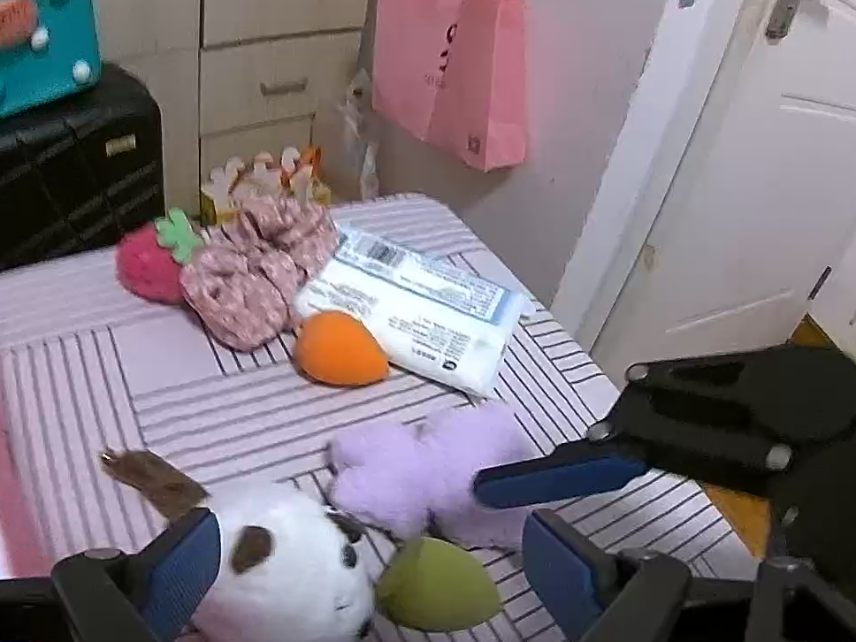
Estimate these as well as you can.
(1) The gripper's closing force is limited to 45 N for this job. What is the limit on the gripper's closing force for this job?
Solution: 45 N
(2) Do you know how wide the orange sponge near <337, 347> is in mm? Digits only.
Solution: 49
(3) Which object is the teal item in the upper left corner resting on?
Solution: The black case
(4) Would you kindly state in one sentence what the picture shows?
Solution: The picture shows a robotic gripper above a striped surface on which soft toys, sponges and a white packet are scattered.
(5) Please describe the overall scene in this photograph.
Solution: Several soft items, including plush toys, a scrunched pink fabric item and two egg-shaped sponges, lie with a white packet on a surface covered in striped fabric. Dark gripper parts with blue pads extend into the view from the bottom and right edges. Behind the surface are a black case, pale drawers, a hanging pink bag and a white door.
